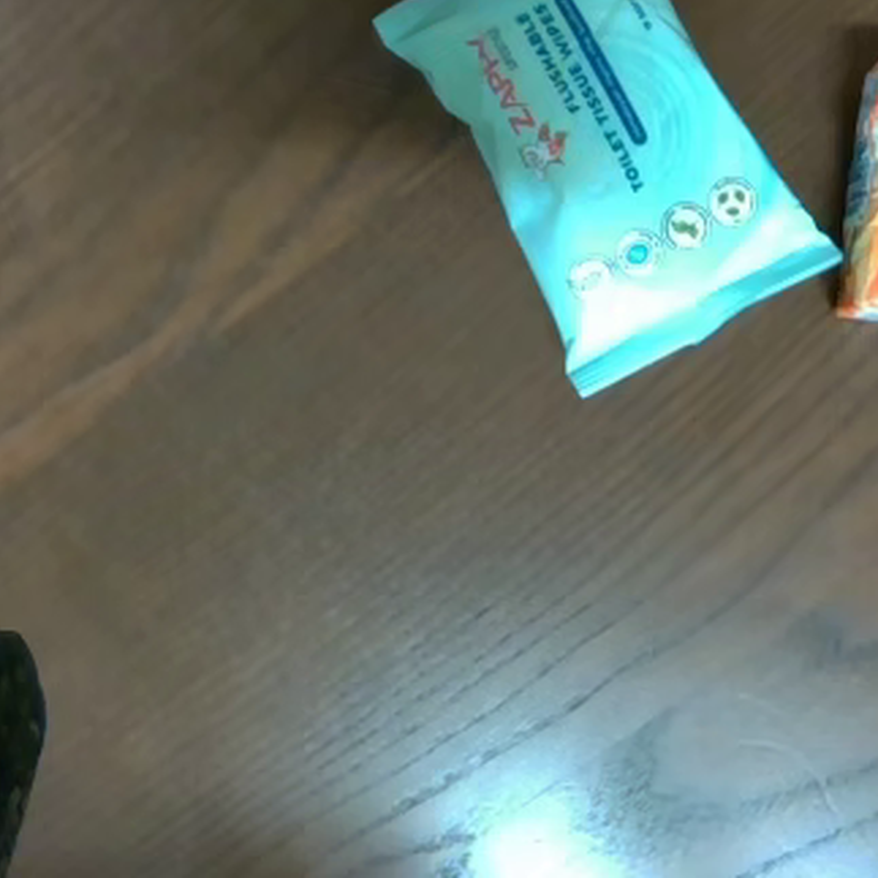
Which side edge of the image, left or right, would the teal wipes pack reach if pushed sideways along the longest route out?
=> Left
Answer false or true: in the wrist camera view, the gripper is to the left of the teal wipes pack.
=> True
